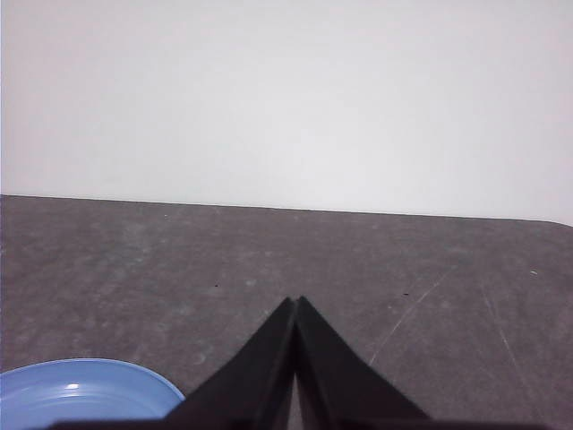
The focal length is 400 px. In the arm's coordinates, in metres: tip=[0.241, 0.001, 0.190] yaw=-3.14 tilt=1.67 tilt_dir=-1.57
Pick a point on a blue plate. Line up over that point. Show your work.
Blue plate: pixel (81, 392)
Spot straight below the gripper: below the picture
Offset right in the picture ≈ -0.158 m
Offset up in the picture ≈ 0.146 m
Picture right, in the arm's axes = (cos(yaw), sin(yaw)) = (cos(-3.14), sin(-3.14)) = (-1.000, -0.002)
Picture up, in the arm's axes = (-sin(yaw), cos(yaw)) = (0.002, -1.000)
Move = offset right × picture right + offset up × picture up = -0.158 × (-1.000, -0.002) + 0.146 × (0.002, -1.000) = (0.158, -0.146) m
Goal = tip + move = (0.241, 0.001) + (0.158, -0.146) = (0.399, -0.145) m
Length of the move = √(0.158² + (-0.146)²) = 0.215 m
Lined up before the move (within 0.02 m)? 0.215 ≥ 0.02, so no
